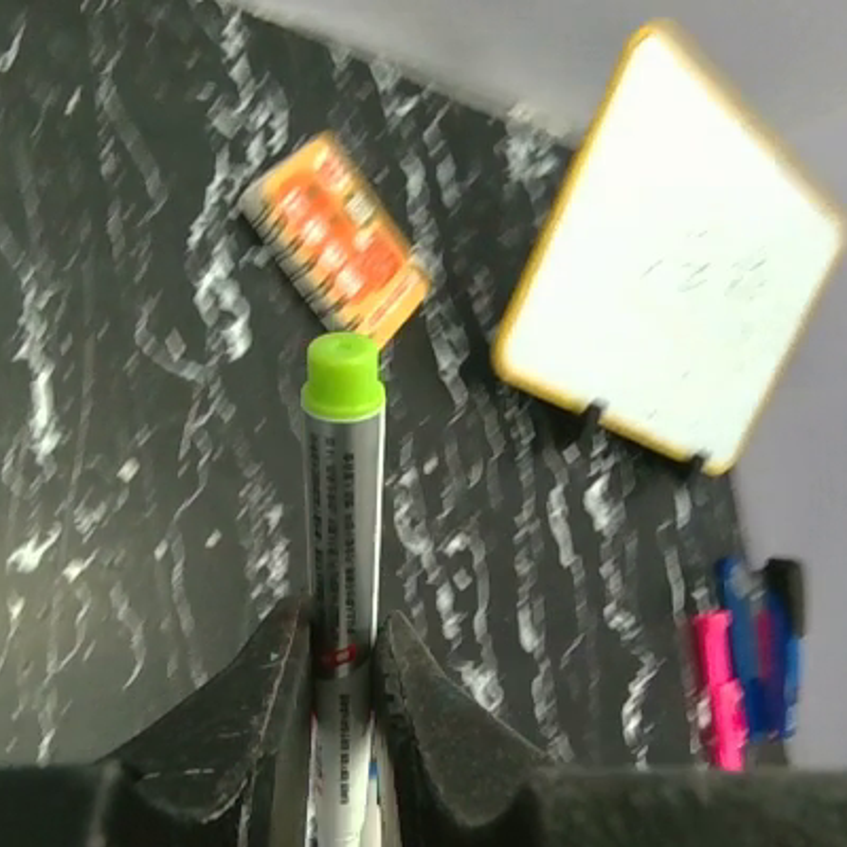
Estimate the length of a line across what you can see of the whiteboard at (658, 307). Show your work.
Physical size ≈ 21.2 cm
Endpoints: (604, 423), (750, 115)
Size in pixels = √((750 − 604)² + (423 − 115)²) = 341 px
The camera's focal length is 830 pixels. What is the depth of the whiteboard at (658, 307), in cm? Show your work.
Depth = focal length × physical size / size in pixels = 830 × 21.2 / 341 = 51.6 cm
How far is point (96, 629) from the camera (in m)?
0.327
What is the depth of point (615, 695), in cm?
56.1
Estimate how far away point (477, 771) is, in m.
0.074
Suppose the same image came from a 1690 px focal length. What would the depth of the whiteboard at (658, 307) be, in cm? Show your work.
Depth = focal length × physical size / size in pixels = 1690 × 21.2 / 341 = 105.1 cm
